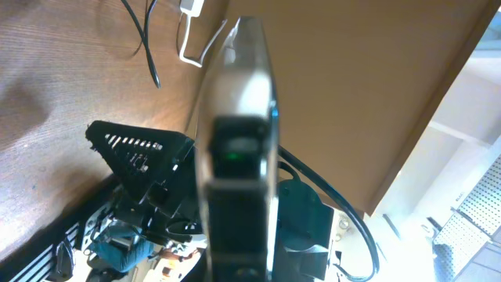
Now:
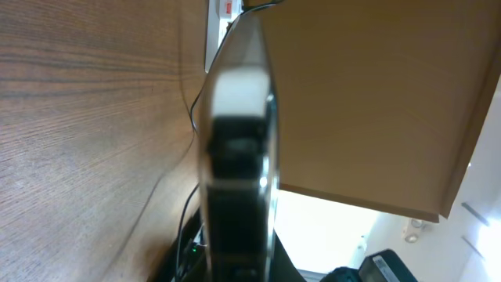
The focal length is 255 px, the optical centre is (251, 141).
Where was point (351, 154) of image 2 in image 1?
[303, 142]
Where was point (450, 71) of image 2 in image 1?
[405, 85]
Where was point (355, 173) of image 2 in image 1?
[302, 160]
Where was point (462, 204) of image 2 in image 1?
[383, 214]
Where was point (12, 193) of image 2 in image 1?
out of view
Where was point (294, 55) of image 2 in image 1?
[273, 30]
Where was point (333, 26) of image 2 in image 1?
[316, 13]
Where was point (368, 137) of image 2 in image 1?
[322, 129]
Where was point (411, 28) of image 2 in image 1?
[383, 36]
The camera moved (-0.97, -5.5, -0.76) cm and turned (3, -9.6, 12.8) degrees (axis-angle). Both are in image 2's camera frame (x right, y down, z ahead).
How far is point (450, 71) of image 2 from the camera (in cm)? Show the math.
In image 1: (405, 85)
Lens distortion: small
With the camera's turn undone = (405, 85) rotated by (-3, 9.6, -12.8) degrees = (450, 52)
Shift in y = 52 − 71 = -19 px
Pixels from centre = 52 − 141 = -89 px
Depth = (focal length × move down − pixels from centre × move ahead) / shift = (255 × (-5.5) − (-89) × (-0.76)) / (-19) = (-1402.5 − 67.64) / (-19) = -1470.14 / (-19) = 77.4 cm
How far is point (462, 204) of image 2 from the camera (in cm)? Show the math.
In image 1: (383, 214)
Lens distortion: small
With the camera's turn undone = (383, 214) rotated by (-3, 9.6, -12.8) degrees = (462, 198)
Shift in y = 198 − 204 = -6 px, too small to triangulate
Estimated depth ≈ 231.4 cm
